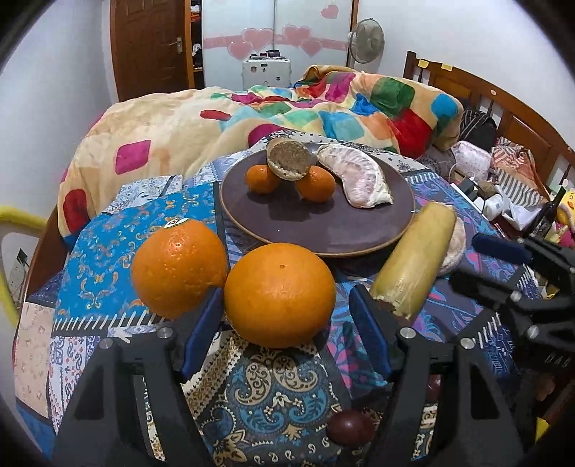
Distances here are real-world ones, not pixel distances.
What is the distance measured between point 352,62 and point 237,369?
212.3cm

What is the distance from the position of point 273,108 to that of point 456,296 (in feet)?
2.040

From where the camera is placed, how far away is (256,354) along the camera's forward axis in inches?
4.63

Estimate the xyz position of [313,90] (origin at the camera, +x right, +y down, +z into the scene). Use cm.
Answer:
(12.0, -66.7, 88.9)

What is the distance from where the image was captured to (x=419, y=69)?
3.380 ft

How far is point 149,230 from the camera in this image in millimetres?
187

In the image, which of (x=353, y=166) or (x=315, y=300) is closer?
(x=315, y=300)

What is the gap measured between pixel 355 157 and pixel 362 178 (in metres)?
0.036

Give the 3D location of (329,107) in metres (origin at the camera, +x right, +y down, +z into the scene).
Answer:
(0.120, -0.358, 0.560)

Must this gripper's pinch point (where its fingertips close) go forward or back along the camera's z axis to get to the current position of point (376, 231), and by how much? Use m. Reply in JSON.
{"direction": "forward", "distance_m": 0.046}

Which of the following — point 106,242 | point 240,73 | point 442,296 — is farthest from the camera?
point 240,73

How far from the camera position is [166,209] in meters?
0.207

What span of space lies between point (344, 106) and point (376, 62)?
1328 millimetres

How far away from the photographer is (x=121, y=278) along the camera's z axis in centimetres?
14.9

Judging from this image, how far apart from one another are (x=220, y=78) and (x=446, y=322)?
80.89 inches

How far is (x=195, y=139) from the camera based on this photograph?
15.98 inches

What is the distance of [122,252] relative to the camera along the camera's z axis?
16.9cm

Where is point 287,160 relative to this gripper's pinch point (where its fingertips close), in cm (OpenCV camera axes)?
(0.0, -9.1, 3.9)

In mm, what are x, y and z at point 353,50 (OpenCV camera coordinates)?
(492, -1357, 1187)

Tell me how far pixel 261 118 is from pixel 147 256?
38.2 cm

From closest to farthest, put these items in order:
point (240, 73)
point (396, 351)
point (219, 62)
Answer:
point (396, 351) < point (219, 62) < point (240, 73)

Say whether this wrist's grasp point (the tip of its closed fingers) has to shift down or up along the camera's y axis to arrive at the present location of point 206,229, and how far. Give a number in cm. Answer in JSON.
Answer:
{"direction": "up", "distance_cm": 3.6}

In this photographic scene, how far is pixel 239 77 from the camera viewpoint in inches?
60.35

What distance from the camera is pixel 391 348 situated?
0.065m

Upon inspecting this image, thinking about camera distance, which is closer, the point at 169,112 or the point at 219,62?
the point at 169,112

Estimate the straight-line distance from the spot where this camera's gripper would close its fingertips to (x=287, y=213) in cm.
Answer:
8.6

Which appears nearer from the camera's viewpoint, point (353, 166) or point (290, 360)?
point (290, 360)
